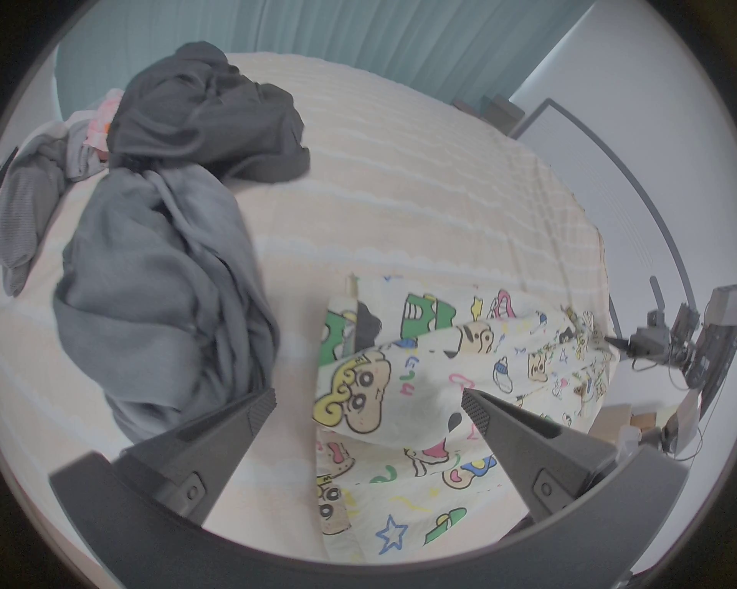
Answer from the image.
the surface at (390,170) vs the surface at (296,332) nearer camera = surface at (296,332)
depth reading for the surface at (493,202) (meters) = 0.321
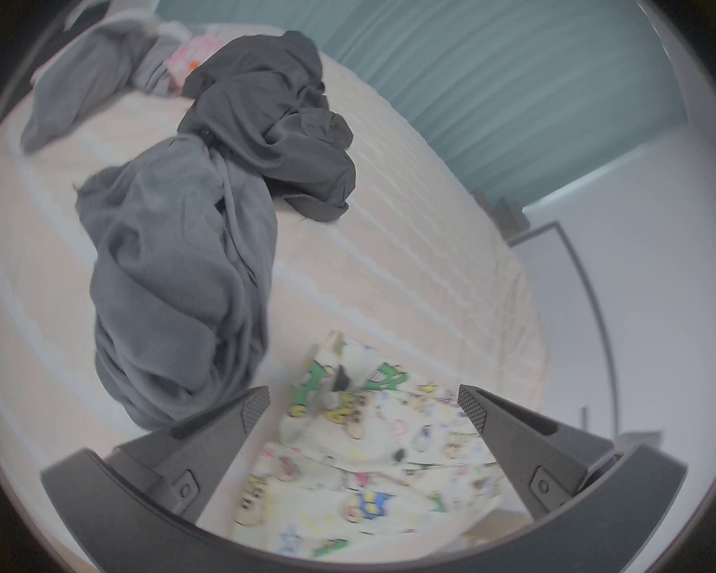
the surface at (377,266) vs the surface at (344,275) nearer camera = surface at (344,275)
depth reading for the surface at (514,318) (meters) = 0.638
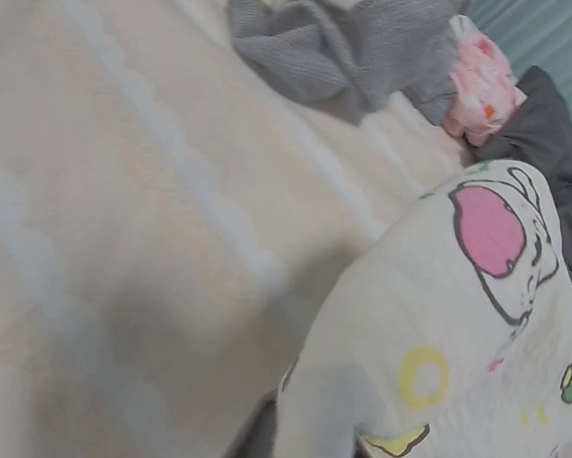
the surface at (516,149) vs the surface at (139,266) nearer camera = surface at (139,266)
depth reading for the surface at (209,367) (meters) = 0.114
